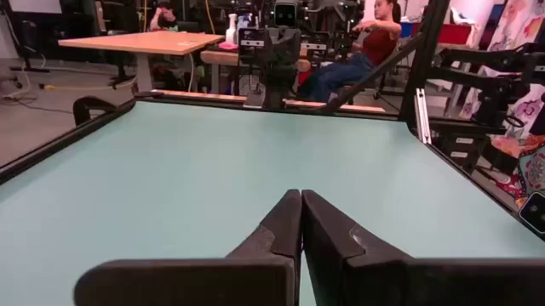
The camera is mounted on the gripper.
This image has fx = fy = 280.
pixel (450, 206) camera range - 41 centimeters
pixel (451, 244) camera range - 34 centimeters
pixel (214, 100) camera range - 82 centimeters
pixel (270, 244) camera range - 6 centimeters
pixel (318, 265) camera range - 8 centimeters
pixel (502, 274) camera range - 4 centimeters
